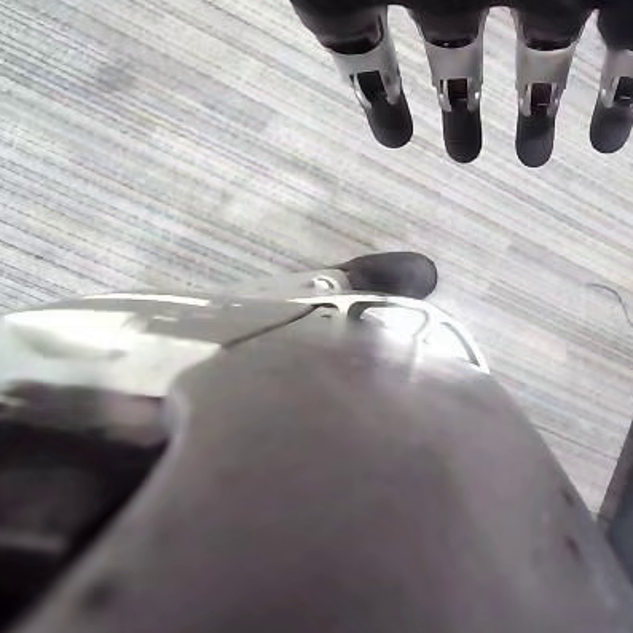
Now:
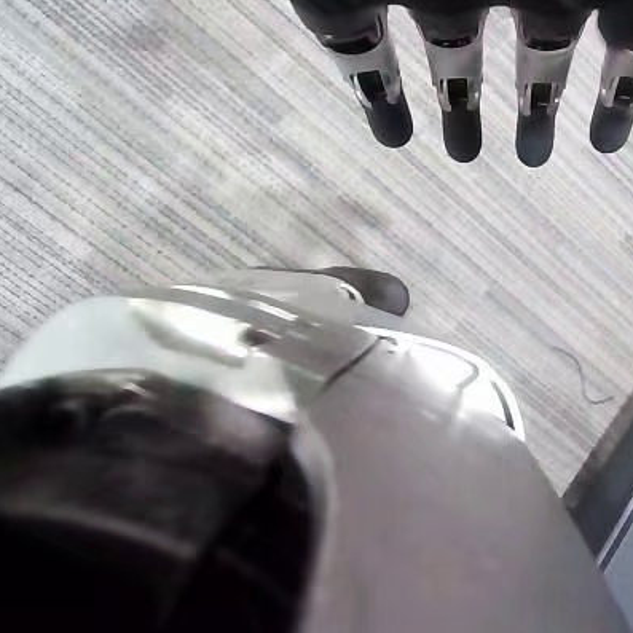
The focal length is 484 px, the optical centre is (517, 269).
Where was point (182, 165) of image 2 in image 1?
[185, 194]
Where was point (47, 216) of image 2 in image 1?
[74, 275]
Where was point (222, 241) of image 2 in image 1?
[244, 259]
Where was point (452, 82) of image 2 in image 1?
on the gripper
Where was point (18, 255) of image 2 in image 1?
hidden
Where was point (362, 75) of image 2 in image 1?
on the gripper
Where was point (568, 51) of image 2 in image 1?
on the gripper
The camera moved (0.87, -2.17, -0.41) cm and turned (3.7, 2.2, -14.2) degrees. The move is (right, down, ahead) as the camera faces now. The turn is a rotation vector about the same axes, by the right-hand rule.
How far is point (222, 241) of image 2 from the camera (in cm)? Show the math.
Same point in image 1: (244, 259)
Lens distortion: small
Without the rotation = (244, 259) rotated by (-3.7, -2.2, 14.2) degrees = (227, 220)
Shift in y = 220 - 241 = -21 px
Pixels from centre = 220 - 269 = -49 px
Depth = (focal length · move down - pixels from centre · move ahead) / shift = (484 · (-2.17) - (-49) · (-0.41)) / (-21) = (-1050.28 - 20.09) / (-21) = -1070.37 / (-21) = 51.0 cm
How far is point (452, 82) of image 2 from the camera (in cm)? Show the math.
Same point in image 1: it moves with the camera, so can't triangulate
Depth by eye ≈ 15.0 cm
